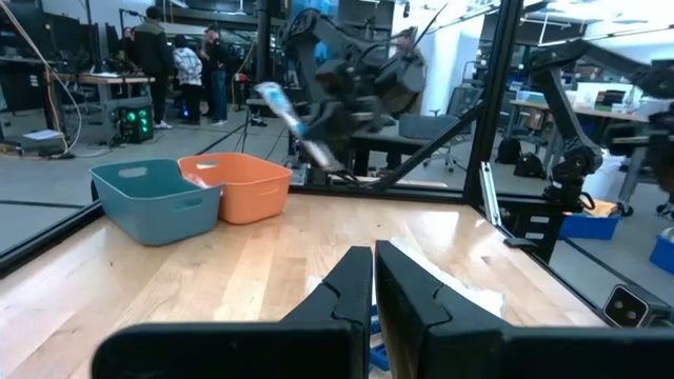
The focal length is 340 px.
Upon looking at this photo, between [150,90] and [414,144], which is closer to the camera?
[414,144]

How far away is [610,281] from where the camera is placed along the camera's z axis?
81.86 inches

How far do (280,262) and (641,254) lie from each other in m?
3.05

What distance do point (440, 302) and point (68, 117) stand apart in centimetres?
471.0

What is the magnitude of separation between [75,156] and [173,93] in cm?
130.0

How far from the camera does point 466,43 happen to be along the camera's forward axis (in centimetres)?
353.9

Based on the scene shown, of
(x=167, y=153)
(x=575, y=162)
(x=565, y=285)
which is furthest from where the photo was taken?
(x=167, y=153)

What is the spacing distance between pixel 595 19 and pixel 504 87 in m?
4.14

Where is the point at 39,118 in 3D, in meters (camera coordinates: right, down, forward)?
(-3.369, -0.837, 3.782)

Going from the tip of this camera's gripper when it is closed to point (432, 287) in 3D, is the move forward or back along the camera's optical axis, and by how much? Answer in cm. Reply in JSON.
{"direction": "back", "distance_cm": 3.7}

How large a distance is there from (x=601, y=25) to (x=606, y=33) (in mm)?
92

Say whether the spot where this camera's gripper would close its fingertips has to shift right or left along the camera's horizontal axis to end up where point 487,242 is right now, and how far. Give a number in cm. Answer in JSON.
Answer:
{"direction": "right", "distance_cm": 25.6}

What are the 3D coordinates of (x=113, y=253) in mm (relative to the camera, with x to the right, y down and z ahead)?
(-310, 82, 463)

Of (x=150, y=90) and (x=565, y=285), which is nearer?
(x=565, y=285)

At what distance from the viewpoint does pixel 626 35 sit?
3515 mm

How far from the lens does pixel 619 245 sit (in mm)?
2573

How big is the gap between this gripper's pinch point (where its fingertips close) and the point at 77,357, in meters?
0.33

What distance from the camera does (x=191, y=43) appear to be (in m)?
3.98

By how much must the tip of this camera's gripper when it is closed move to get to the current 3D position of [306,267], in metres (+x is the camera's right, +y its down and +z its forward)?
(-0.056, 0.085, 0.364)

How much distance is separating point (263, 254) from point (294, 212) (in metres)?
0.17

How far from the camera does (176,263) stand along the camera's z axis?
0.45 metres

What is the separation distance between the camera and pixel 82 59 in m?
3.61

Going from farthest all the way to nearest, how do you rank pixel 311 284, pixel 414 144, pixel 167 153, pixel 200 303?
pixel 167 153, pixel 414 144, pixel 311 284, pixel 200 303

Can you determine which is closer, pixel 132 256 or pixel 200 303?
pixel 200 303

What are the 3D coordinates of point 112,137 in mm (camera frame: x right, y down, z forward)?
(-2426, -593, 3600)

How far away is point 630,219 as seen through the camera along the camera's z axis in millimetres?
3141

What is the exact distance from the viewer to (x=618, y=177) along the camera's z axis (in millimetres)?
3140
